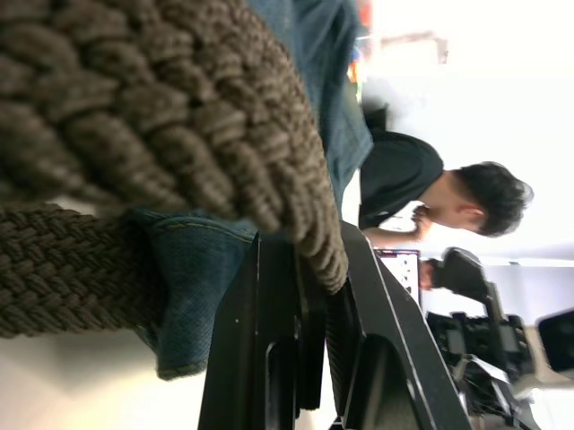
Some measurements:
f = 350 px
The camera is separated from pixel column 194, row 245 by 10.8 cm.
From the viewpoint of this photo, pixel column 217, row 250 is 11.2 cm away.
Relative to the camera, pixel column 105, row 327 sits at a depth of 10.3 cm.
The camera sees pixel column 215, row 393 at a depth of 5.4 cm.
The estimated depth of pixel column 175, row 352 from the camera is 10.3 cm.
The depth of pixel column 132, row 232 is 11.0 cm.
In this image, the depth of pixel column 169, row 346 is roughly 10.3 cm.
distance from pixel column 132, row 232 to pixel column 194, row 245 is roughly 2.0 cm
